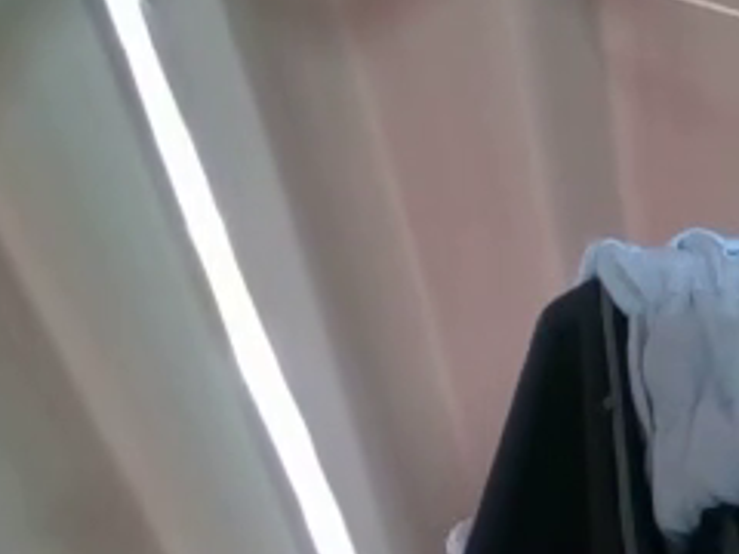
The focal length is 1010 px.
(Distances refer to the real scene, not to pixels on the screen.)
est. distance the point at (586, 60) to the point at (254, 100): 0.209 metres.
the point at (648, 420) ↔ the point at (712, 180) distance: 0.629 metres.
closer: the point at (648, 420) or the point at (712, 180): The point at (648, 420).
estimated depth of the point at (331, 533): 0.753 metres.
the point at (586, 60) depth: 0.613 metres.
line length the point at (331, 533) to the point at (589, 404): 0.685 metres.
